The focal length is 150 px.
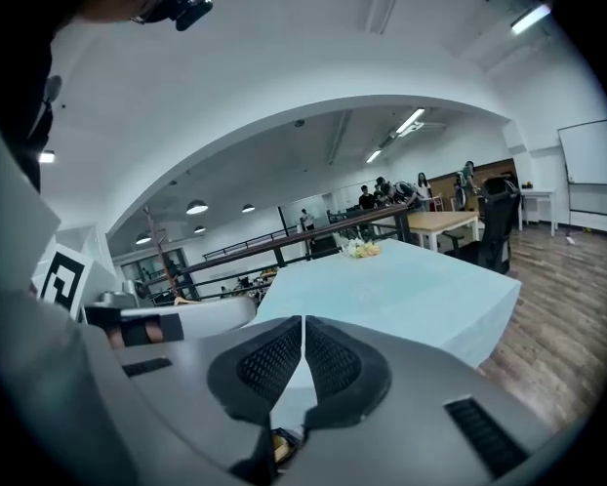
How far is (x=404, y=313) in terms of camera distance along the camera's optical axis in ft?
1.239

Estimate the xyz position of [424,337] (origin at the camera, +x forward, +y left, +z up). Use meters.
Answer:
(0.271, -0.306, -0.239)

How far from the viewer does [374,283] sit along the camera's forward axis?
0.603 meters

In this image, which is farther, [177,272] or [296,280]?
[177,272]

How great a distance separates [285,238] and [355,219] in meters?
0.664

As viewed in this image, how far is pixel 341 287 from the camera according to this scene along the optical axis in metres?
0.666

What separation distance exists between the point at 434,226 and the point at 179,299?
251.3 cm

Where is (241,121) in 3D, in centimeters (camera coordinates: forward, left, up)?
(111.4, 59.2, 115.1)

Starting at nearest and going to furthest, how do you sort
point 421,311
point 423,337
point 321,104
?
point 423,337 → point 421,311 → point 321,104

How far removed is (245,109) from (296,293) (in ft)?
5.458

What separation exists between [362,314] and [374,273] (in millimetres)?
297

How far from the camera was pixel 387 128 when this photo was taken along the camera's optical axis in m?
3.535

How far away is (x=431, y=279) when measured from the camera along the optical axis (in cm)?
46.7

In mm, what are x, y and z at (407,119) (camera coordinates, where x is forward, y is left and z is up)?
(2377, -2387, 2864)

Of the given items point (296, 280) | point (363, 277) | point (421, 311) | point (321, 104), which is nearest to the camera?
point (421, 311)

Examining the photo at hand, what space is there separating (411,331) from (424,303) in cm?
13.0

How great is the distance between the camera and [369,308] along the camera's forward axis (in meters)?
0.462

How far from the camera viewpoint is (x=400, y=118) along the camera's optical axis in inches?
117.89

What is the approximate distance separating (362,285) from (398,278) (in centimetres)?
16.3

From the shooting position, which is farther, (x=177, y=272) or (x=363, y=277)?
(x=177, y=272)

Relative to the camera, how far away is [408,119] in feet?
7.714

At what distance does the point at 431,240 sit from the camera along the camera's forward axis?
110.0cm
